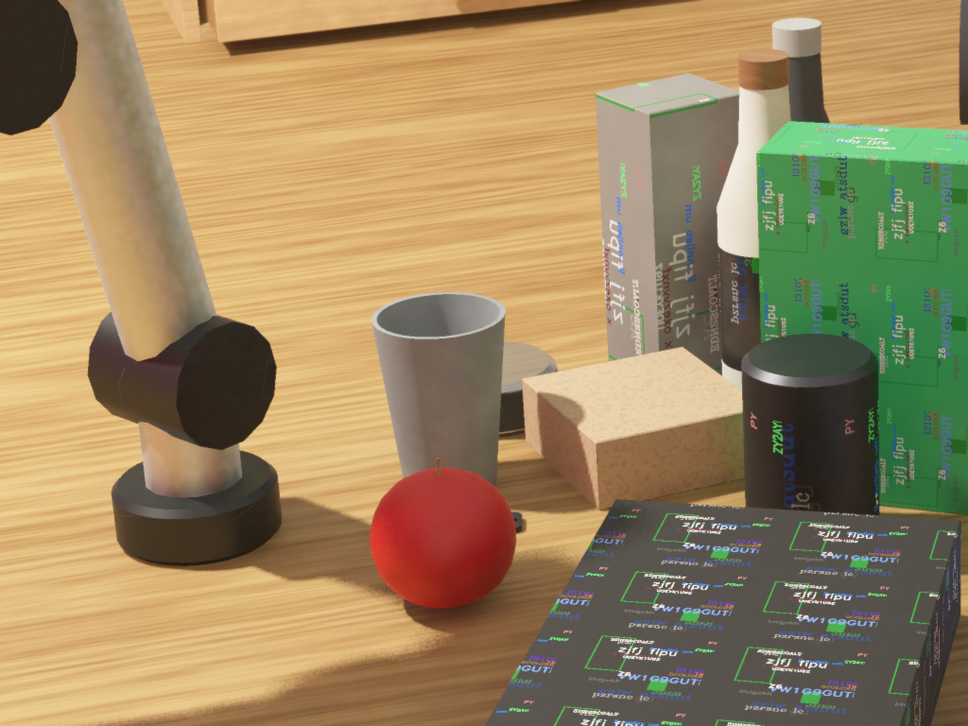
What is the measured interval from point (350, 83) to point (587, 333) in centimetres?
72.5

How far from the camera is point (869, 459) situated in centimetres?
142.3

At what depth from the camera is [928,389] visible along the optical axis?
4.801 feet

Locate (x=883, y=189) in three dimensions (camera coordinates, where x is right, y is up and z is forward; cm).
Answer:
(21.8, 9.5, 143.1)

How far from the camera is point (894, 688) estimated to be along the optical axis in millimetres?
1187

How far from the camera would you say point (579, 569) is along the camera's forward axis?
4.339 feet

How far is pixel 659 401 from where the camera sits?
5.103ft

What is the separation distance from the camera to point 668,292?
5.378 ft

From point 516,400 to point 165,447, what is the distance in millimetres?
247

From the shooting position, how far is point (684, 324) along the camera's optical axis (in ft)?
5.421

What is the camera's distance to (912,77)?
234.5cm

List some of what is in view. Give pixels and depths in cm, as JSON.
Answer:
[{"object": "box", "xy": [664, 213], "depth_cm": 162.0}]

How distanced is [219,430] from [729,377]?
333 mm

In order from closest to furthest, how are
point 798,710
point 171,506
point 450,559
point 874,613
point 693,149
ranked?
point 798,710 < point 874,613 < point 450,559 < point 171,506 < point 693,149

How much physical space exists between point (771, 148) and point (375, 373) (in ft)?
1.288

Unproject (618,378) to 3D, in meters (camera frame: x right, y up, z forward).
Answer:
(0.082, -0.009, 1.593)

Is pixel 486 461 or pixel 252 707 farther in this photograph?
pixel 486 461

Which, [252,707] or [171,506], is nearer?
[252,707]
